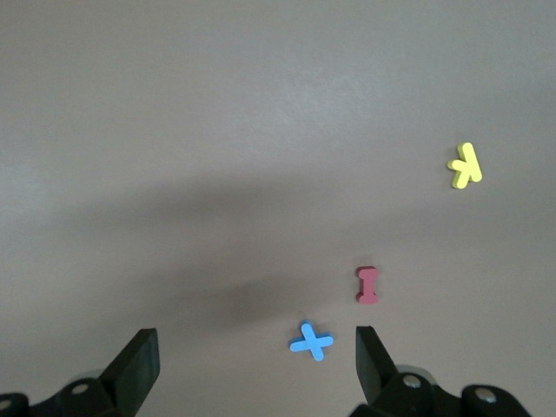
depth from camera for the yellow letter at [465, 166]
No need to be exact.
11 inches

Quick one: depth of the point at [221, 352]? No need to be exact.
12 inches

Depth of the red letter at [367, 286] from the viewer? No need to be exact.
11 inches

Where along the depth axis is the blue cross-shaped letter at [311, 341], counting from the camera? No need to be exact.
12 inches

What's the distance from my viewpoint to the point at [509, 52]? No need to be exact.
10 inches

